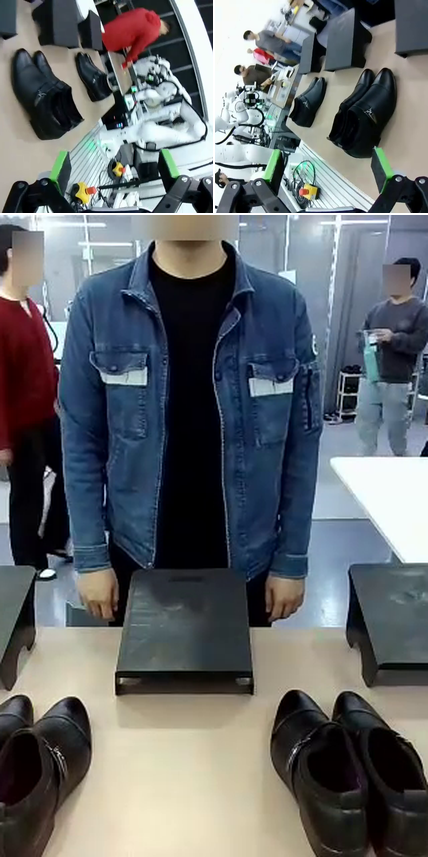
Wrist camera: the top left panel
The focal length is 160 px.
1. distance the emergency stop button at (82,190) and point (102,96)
About 46.9 cm, straight-line.
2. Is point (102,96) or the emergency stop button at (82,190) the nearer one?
The emergency stop button at (82,190) is nearer.
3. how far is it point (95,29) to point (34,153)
Somewhere around 83.5 cm.
